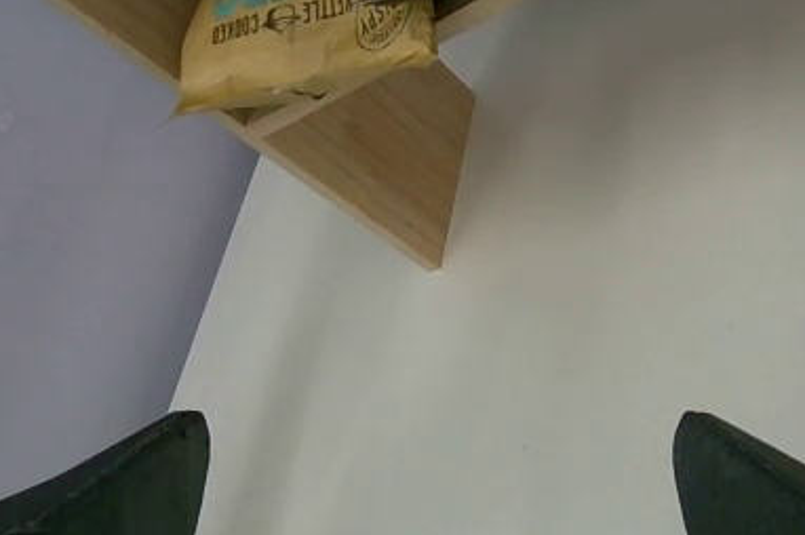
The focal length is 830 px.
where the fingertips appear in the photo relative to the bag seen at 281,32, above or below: below
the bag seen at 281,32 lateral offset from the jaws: left by 9.5 centimetres
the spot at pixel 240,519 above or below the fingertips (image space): below
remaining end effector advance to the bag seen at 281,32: 36.8 centimetres
